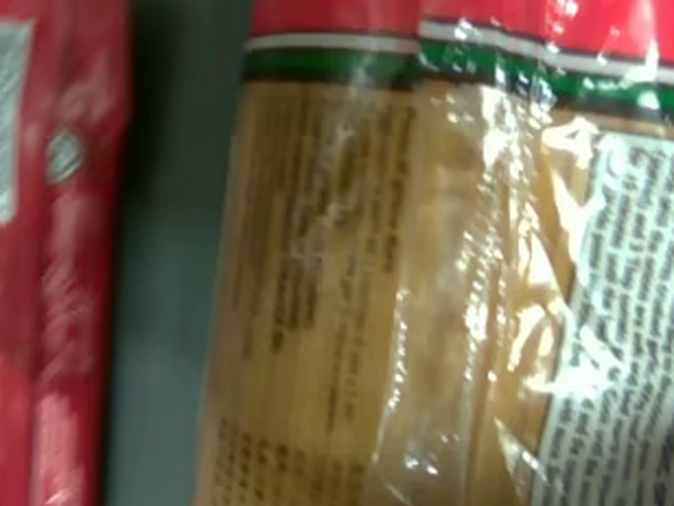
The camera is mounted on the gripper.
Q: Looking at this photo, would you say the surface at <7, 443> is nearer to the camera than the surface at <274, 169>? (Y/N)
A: N
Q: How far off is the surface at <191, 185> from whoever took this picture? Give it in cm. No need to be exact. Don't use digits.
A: twelve centimetres
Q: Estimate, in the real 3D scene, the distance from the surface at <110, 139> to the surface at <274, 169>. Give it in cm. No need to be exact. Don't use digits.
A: five centimetres
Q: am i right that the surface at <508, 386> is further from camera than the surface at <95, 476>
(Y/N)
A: N
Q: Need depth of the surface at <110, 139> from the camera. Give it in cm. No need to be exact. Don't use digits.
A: eleven centimetres
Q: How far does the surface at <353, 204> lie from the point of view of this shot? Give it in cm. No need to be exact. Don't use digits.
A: seven centimetres
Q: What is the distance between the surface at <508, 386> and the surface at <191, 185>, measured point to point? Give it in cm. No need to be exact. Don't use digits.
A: seven centimetres
